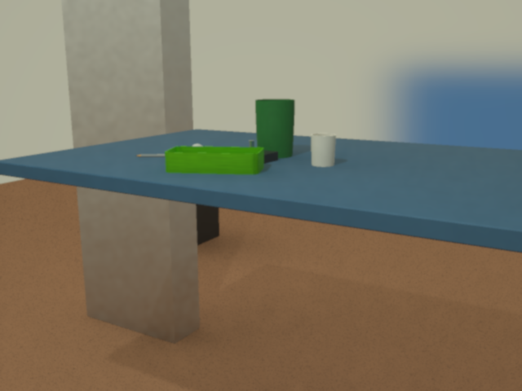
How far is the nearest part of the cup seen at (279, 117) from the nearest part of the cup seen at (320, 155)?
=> 8.9 centimetres
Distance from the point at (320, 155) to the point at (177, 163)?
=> 29.0 centimetres
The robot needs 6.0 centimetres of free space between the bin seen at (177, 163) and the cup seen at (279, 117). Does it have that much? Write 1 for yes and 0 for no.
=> 1
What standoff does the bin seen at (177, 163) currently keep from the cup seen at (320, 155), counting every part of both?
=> 10.1 centimetres
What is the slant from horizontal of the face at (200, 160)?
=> 90 deg
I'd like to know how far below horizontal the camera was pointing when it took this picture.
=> 13 deg
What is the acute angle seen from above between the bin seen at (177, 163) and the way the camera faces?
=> 81 deg
